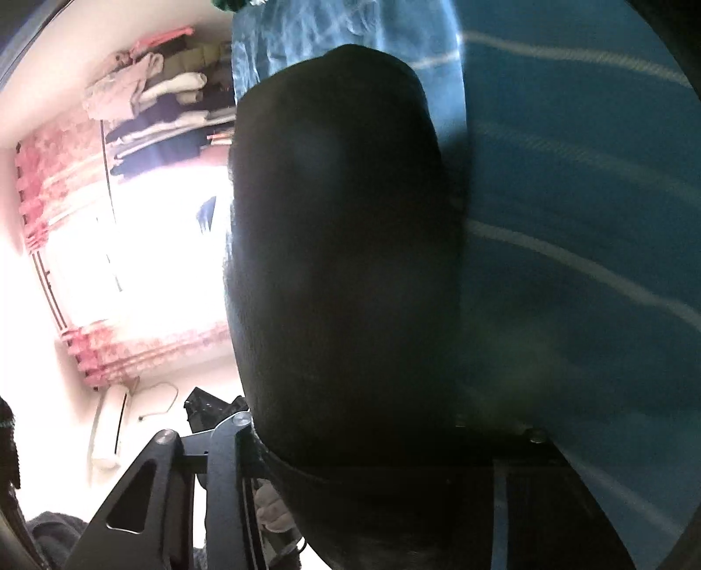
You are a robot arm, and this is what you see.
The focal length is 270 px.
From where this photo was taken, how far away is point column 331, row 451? Around 6.9 centimetres
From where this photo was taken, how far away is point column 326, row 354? Around 6.6 centimetres
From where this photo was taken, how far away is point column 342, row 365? Around 6.6 centimetres
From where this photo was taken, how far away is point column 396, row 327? Around 6.4 centimetres
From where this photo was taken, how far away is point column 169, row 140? Around 124.4 centimetres
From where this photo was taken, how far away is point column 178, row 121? Around 116.9 centimetres
